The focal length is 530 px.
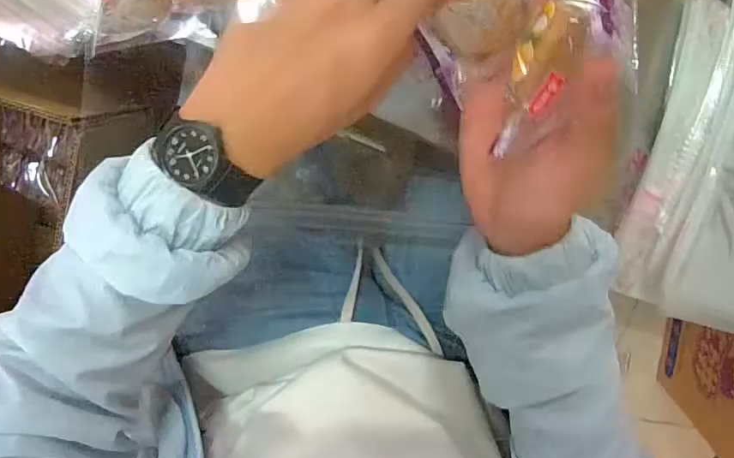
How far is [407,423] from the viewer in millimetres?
341

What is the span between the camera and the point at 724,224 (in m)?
0.328

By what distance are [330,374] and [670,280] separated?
10.21 inches

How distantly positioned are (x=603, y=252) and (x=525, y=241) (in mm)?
56

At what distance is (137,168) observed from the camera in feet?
0.785

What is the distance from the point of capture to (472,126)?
29.0 cm

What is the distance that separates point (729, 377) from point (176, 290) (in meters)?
1.026

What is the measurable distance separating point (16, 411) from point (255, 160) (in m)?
0.186

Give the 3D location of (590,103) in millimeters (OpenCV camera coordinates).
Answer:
(92, -51, 199)

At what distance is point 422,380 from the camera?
0.379m

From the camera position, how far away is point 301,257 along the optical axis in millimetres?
447

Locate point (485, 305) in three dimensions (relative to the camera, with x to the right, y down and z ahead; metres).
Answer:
(0.067, 0.042, 0.287)

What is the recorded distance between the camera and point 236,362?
432mm

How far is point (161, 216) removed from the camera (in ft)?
0.766

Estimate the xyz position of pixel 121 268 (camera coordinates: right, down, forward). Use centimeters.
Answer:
(-11.8, 1.9, 23.4)

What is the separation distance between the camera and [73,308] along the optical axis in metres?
0.241

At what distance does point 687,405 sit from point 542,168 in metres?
1.043
